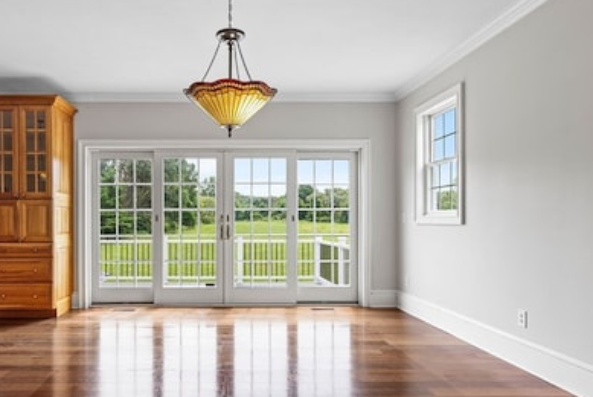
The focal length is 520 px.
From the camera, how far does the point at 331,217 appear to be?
6485 millimetres

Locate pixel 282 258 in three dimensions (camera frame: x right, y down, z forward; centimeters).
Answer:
(-18, 74, 634)

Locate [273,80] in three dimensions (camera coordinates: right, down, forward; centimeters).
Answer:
(-26, -126, 562)

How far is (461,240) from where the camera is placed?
4.80 metres

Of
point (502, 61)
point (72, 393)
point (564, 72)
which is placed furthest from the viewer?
point (502, 61)

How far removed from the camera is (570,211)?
3432 mm

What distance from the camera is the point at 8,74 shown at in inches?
201

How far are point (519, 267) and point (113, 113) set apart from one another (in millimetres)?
4515

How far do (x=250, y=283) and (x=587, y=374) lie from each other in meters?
3.78

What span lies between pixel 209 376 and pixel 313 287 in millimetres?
3183

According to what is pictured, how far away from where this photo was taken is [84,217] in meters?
5.89

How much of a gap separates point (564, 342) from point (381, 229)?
3035 millimetres

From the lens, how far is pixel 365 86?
6048 mm

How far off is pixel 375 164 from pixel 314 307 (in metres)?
1.85

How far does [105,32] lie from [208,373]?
2.75m

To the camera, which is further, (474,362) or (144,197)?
(144,197)

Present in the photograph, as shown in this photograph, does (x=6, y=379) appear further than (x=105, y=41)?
No

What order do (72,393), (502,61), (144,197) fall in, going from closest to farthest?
(72,393) < (502,61) < (144,197)

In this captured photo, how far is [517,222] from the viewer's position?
13.0 ft

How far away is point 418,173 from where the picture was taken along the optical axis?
228 inches

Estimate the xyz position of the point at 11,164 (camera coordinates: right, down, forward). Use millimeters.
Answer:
(-3041, -370, 5200)

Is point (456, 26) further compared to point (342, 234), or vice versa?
point (342, 234)

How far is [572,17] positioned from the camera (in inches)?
136
